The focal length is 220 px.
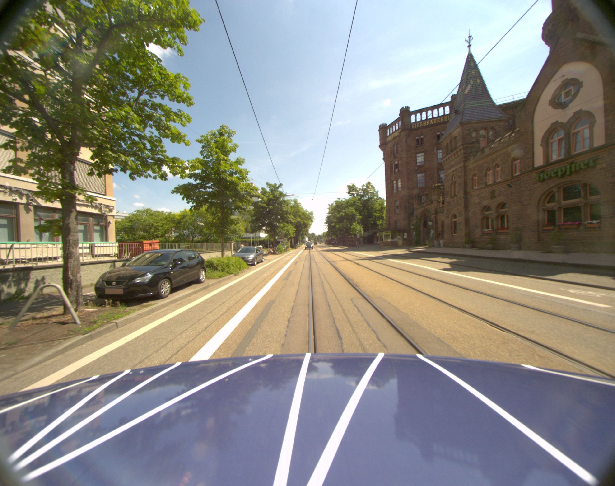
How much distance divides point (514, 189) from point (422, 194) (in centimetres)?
2091

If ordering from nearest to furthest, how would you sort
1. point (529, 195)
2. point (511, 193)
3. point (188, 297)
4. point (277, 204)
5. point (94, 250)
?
1. point (188, 297)
2. point (529, 195)
3. point (511, 193)
4. point (94, 250)
5. point (277, 204)

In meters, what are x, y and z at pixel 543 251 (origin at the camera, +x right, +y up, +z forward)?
(14.62, -0.37, 13.44)

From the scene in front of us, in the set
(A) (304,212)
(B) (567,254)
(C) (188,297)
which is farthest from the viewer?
(A) (304,212)

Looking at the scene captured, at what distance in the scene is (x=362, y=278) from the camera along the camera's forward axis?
29.7ft

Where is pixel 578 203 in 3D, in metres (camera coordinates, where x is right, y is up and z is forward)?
(14.65, 2.28, 11.75)

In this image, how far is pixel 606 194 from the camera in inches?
415

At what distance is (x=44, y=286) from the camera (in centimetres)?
728

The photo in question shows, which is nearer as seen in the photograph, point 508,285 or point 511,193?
point 508,285

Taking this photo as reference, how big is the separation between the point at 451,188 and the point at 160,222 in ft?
129

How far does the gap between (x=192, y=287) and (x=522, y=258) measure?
1674 cm

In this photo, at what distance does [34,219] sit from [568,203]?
3299cm

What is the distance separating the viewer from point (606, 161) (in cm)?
1047

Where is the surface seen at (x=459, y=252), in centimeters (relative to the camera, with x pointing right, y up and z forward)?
(1222, -59, 1747)

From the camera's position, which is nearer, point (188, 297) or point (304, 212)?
point (188, 297)

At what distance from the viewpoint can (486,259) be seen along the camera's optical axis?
43.9 feet

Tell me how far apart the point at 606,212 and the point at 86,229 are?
3394 centimetres

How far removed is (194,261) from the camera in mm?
8559

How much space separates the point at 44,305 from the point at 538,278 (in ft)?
55.0

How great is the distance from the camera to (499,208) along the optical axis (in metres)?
17.2

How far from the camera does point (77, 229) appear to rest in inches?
676

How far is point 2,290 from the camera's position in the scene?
628 cm

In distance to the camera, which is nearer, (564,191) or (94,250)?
(564,191)
